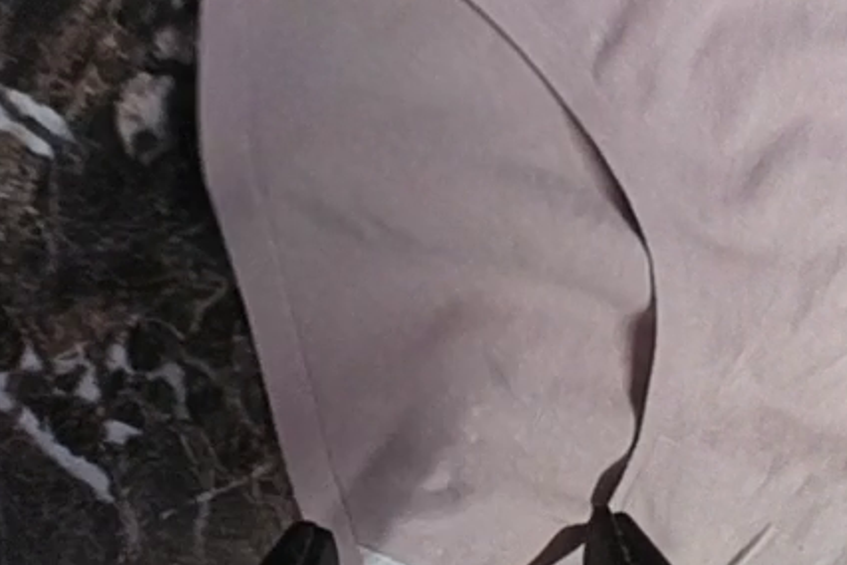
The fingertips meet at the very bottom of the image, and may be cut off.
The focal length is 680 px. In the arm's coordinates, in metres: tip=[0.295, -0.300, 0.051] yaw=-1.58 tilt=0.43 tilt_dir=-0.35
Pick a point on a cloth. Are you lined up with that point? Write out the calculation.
Cloth: at (615, 156)
Where the gripper would land: (432, 458)
Offset right in the picture ≈ 0.036 m
Offset up in the picture ≈ 0.059 m
Picture right, in the arm's axes = (cos(yaw), sin(yaw)) = (cos(-1.58), sin(-1.58)) = (-0.009, -1.000)
Picture up, in the arm's axes = (-sin(yaw), cos(yaw)) = (1.000, -0.009)
Move = offset right × picture right + offset up × picture up = 0.036 × (-0.009, -1.000) + 0.059 × (1.000, -0.009) = (0.059, -0.037) m
Goal = tip + move = (0.295, -0.300) + (0.059, -0.037) = (0.354, -0.337) m
Distance to move = √(0.059² + (-0.037)²) = 0.070 m
Lined up (within 0.02 m)? 0.070 ≥ 0.02, so no
